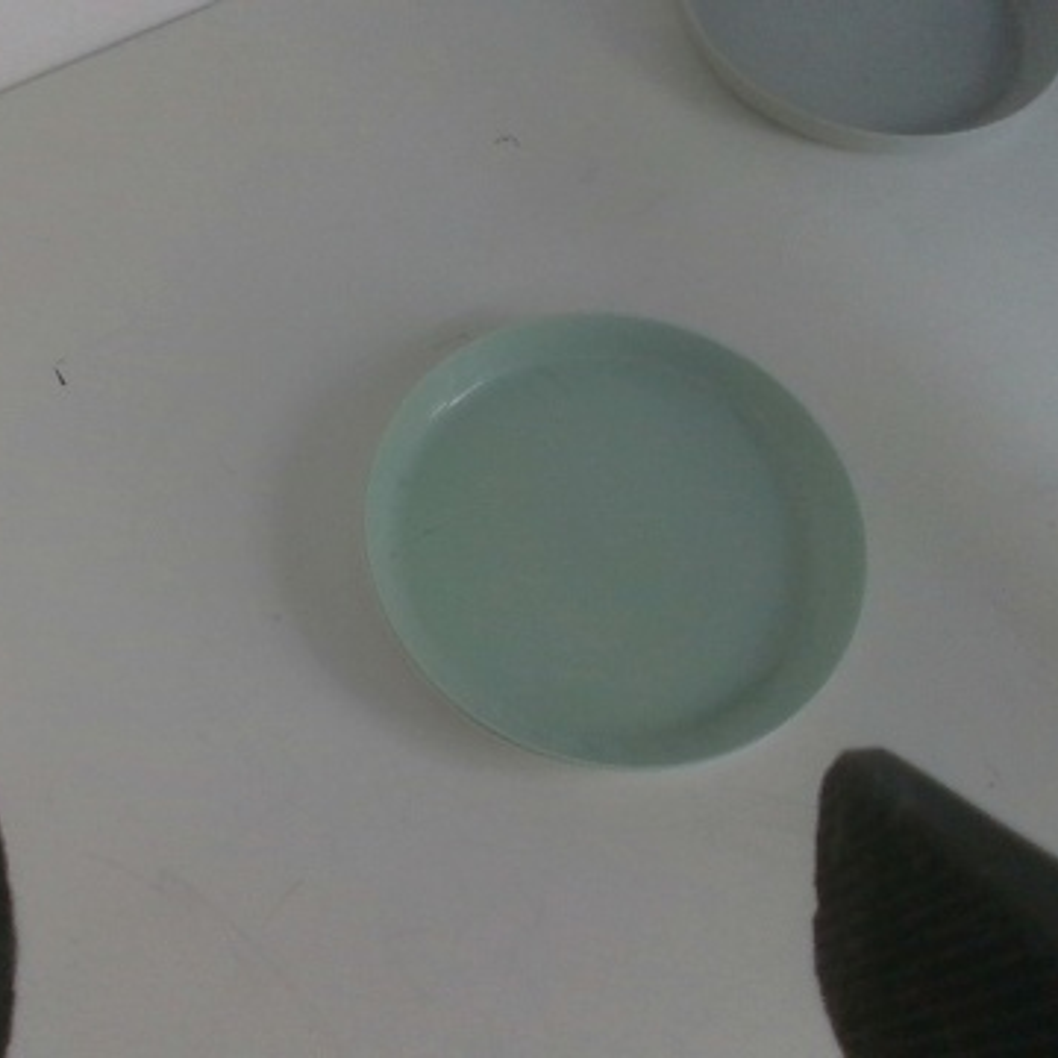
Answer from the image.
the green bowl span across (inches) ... 7.4
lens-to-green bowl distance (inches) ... 20.8
